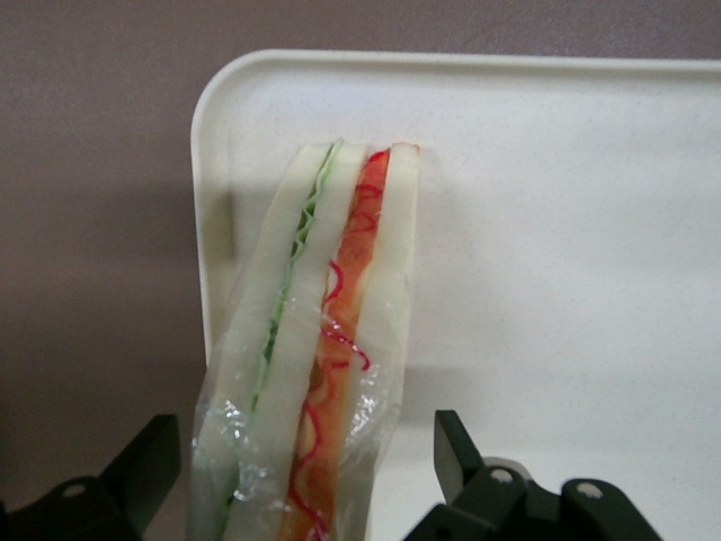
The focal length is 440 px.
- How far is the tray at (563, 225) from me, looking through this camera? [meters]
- Approx. 0.179 meters.
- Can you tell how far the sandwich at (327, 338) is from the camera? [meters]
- Approx. 0.131 meters.
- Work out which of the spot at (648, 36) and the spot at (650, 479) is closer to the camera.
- The spot at (648, 36).
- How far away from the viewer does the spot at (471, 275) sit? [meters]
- Approx. 0.188 meters.
